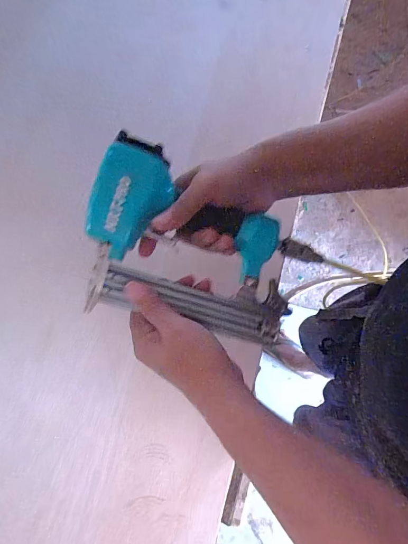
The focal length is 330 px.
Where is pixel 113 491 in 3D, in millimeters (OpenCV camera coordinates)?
(-113, 275, 412)

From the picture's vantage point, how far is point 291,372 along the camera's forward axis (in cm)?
126.1

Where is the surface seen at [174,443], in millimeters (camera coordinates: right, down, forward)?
(-38, 223, 429)

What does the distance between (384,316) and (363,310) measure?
0.045m

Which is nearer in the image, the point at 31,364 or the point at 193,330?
the point at 193,330

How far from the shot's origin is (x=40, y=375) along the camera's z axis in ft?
1.469

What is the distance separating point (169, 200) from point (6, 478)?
406mm

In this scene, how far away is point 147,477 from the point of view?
1.372ft

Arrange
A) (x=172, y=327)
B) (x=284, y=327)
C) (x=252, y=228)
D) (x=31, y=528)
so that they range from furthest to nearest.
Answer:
(x=284, y=327)
(x=31, y=528)
(x=252, y=228)
(x=172, y=327)

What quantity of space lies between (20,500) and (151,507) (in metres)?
0.163

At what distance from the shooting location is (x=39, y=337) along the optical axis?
0.466m

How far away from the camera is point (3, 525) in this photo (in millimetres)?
406

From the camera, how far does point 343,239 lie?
4.673 feet

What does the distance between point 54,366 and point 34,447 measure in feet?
0.330

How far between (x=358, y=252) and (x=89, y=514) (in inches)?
52.53

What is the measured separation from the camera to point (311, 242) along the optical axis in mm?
1432

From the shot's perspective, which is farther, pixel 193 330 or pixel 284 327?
pixel 284 327

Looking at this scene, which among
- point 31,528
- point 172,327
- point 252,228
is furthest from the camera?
point 31,528

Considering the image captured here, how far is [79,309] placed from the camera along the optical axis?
0.465m

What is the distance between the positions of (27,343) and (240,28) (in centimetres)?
77.0

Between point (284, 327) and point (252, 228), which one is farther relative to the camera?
point (284, 327)

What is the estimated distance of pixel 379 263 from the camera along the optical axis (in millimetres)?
1392

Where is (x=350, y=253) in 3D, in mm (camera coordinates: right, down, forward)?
(627, -78, 1412)
